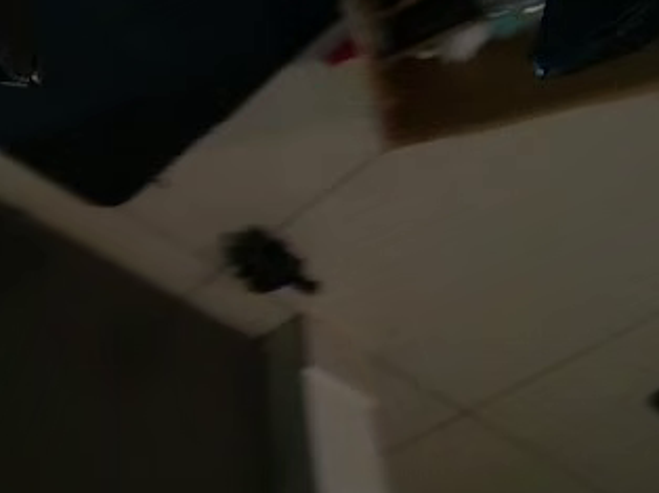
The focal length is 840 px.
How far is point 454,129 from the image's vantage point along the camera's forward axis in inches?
24.44

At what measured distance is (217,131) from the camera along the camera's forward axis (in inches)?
31.14

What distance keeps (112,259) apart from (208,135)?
205 mm

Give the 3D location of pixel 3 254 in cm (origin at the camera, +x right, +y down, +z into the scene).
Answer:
(-31.7, 0.9, 77.9)

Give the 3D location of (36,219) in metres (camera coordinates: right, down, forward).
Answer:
(-0.306, -0.028, 0.841)

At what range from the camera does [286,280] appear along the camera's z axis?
2.940 ft

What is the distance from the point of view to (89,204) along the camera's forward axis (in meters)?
0.83

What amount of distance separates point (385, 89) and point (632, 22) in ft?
1.84

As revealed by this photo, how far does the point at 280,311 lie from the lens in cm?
100.8

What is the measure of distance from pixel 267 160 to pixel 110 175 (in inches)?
6.20

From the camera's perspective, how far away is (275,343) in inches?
40.06

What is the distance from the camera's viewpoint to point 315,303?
1002mm

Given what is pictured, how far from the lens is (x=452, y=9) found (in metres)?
0.61

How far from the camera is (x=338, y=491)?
91.3cm

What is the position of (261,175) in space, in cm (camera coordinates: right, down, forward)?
(-7.0, -7.4, 84.3)
